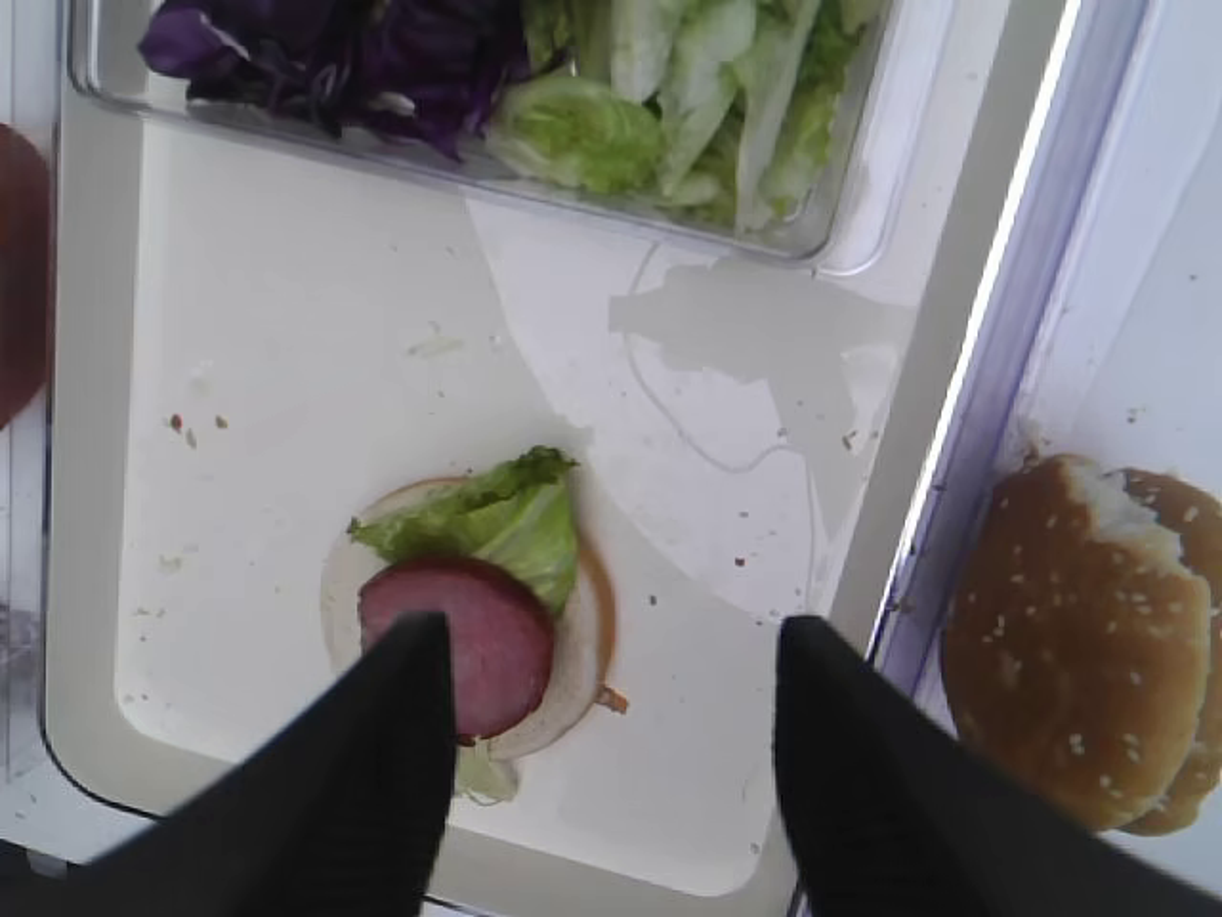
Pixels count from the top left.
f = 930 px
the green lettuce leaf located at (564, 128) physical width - 0.026 m
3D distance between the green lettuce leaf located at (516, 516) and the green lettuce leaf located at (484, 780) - 0.095 m
